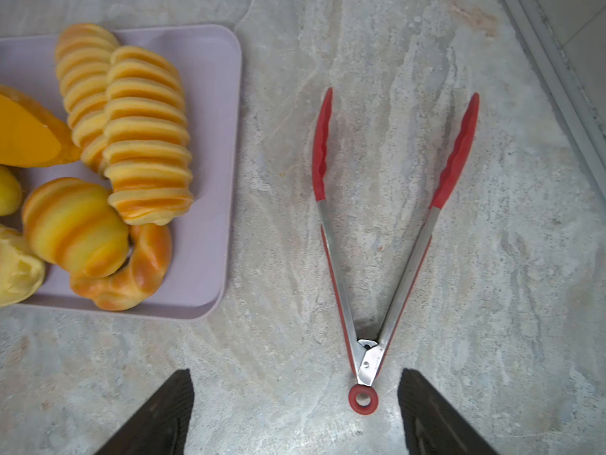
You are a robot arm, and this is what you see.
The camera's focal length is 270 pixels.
Keeping the gripper fixed, does the lilac tray at (208, 178) need to slide rightward to come in line with it?
A) No B) Yes

B

Holding the gripper in place, would the fake bread at (129, 135) need a rightward shift to come in line with it?
A) Yes B) No

A

If the camera-carrying gripper advances 30 cm, do the fingertips travel past the point even with the fake bread at (129, 135)?
A) Yes B) No

A

